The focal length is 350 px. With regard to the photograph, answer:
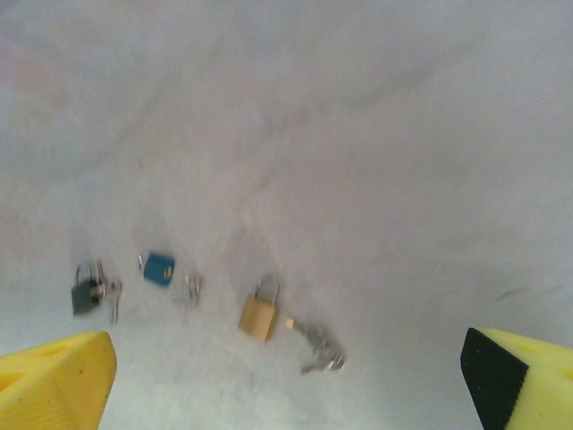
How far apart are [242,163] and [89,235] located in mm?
203

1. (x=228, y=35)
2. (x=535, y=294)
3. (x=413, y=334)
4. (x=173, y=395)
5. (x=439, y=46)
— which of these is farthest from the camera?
(x=228, y=35)

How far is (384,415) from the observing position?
0.196 m

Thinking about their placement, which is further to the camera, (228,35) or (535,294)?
(228,35)

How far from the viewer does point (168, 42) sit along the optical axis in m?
0.363

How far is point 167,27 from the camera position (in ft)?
1.210

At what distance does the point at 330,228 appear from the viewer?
9.19 inches

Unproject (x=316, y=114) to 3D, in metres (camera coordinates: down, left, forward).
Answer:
(-0.074, -0.025, 0.255)

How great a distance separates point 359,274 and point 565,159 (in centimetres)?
12.2

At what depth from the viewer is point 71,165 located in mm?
417

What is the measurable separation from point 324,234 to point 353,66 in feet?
0.394

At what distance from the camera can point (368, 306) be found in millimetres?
212

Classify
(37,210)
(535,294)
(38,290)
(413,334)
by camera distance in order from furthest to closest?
(37,210) > (38,290) > (413,334) > (535,294)

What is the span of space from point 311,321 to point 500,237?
0.394ft

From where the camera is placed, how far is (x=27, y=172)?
0.471 m

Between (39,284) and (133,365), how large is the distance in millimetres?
189

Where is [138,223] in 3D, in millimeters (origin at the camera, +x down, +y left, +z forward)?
(7, 137, 334)

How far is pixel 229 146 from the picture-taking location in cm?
29.3

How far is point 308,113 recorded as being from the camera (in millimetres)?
259

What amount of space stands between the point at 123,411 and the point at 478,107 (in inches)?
13.93

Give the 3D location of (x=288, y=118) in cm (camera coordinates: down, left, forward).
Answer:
(-7.4, -0.5, 26.7)

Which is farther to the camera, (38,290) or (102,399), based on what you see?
(38,290)

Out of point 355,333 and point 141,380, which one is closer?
point 355,333
